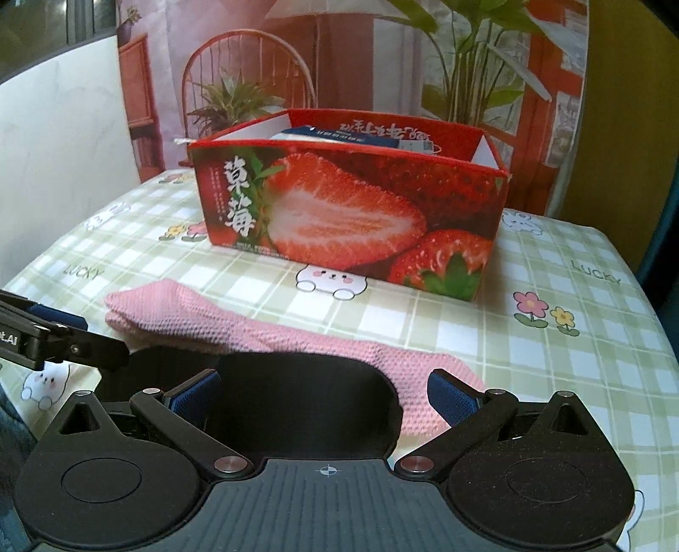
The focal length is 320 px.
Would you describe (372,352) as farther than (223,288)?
No

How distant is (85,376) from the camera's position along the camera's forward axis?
217 millimetres

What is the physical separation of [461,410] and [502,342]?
18.3 centimetres

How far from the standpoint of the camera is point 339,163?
0.811ft

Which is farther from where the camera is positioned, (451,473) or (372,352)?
(372,352)

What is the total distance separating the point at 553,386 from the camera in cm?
20.2

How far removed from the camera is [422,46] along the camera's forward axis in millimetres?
416

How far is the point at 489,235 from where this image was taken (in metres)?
0.24

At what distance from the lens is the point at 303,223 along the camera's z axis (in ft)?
0.98

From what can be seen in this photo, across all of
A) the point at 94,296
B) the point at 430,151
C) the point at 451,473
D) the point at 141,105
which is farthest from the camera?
the point at 141,105

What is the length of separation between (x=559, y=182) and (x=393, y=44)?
39.6 cm

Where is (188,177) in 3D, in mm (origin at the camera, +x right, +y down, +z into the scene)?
(-284, -244, 575)

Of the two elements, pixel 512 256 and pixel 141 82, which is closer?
pixel 512 256

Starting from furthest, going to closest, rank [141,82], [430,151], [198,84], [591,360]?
[141,82], [198,84], [430,151], [591,360]

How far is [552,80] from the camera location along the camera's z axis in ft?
1.12

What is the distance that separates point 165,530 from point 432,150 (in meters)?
0.48

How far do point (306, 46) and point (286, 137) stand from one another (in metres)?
0.32

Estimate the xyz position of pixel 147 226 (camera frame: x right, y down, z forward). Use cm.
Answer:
(-27.1, -10.6, 41.8)

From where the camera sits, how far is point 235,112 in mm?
619

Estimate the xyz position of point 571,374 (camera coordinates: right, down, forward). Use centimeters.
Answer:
(21.0, 6.6, 20.8)

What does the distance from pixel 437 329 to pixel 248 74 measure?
2.108 feet

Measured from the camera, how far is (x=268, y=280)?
1.032 ft

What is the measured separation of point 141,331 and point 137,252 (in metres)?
0.18
